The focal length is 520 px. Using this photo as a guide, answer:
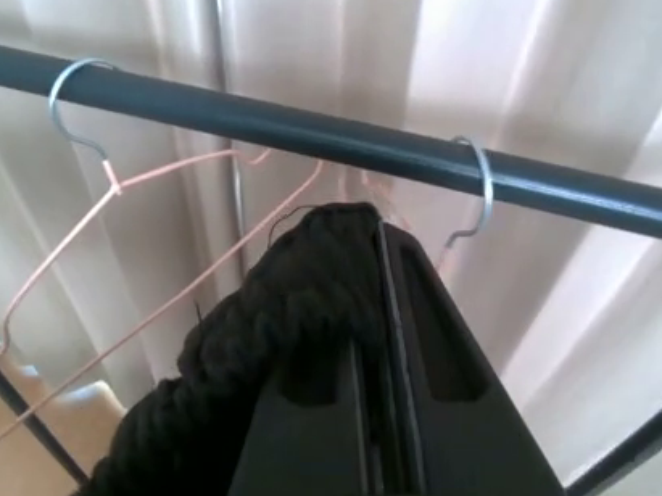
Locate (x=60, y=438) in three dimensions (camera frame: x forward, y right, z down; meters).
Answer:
(1.337, -0.710, 0.502)

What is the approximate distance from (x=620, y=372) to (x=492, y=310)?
22.5 centimetres

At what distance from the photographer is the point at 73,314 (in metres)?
1.001

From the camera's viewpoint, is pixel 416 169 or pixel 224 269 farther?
pixel 224 269

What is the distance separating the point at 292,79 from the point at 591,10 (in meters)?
0.268

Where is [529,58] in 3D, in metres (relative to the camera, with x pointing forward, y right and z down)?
(0.462, 0.173, -0.165)

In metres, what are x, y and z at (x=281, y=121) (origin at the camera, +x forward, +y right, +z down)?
(0.270, -0.026, -0.065)

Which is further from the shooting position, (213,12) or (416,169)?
(213,12)

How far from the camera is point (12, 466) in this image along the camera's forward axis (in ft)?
4.233

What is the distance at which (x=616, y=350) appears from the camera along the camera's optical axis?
28.00 inches

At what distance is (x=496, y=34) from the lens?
1.491 feet

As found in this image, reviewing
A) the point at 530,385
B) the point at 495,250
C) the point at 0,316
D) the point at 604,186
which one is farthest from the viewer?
the point at 0,316

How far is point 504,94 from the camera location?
1.605 feet

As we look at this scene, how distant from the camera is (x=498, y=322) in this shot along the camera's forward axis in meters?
0.704

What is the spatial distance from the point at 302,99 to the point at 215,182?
0.572ft

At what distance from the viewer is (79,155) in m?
0.648

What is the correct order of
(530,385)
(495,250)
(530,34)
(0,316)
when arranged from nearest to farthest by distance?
(530,34) → (495,250) → (530,385) → (0,316)

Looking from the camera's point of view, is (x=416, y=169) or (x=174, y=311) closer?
(x=416, y=169)

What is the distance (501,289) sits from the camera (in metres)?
0.667

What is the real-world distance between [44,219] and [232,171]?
0.365 m

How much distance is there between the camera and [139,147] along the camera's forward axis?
0.646 m

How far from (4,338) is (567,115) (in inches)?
48.49

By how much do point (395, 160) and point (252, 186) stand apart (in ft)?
1.337
